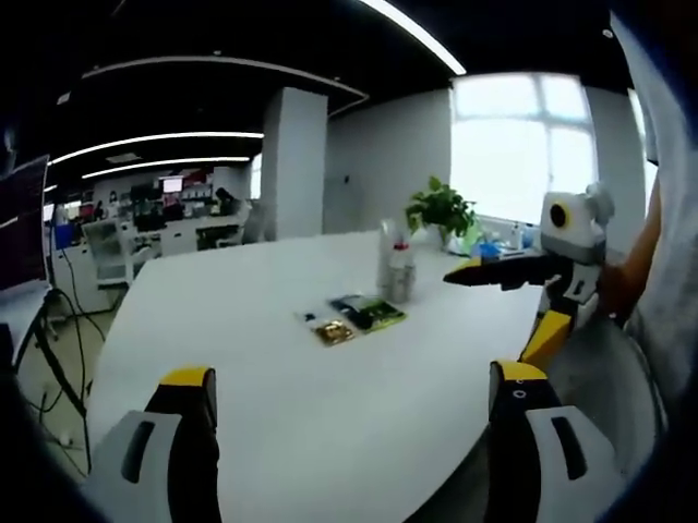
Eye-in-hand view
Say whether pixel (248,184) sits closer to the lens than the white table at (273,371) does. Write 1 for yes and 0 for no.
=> 0
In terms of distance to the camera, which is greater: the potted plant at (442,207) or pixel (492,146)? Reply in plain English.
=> Pixel (492,146), by depth.
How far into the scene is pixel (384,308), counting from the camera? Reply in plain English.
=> The camera is 47.6 cm from pixel (384,308).
